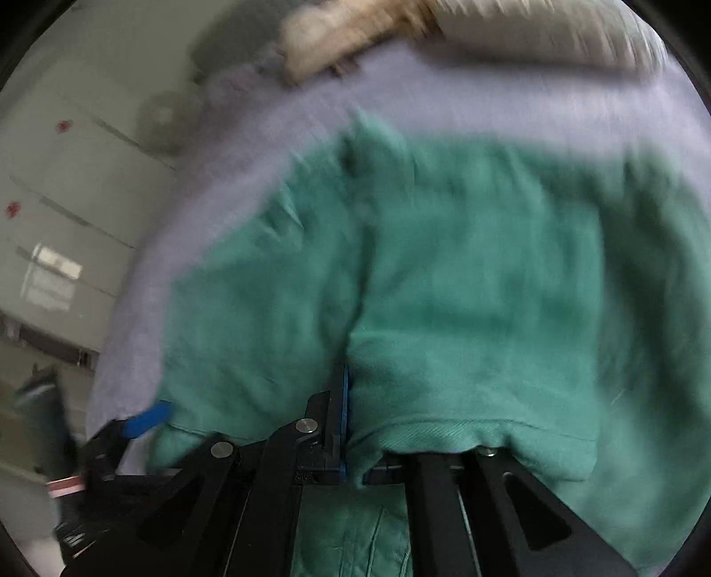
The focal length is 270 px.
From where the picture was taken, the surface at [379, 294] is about 16 cm away.
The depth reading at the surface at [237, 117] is 66 cm.
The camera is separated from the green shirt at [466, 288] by 13 cm.
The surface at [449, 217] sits 16 cm from the camera.
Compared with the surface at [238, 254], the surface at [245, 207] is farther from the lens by 6 cm.
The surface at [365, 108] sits 29 cm from the camera.
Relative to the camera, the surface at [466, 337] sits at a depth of 12 cm.
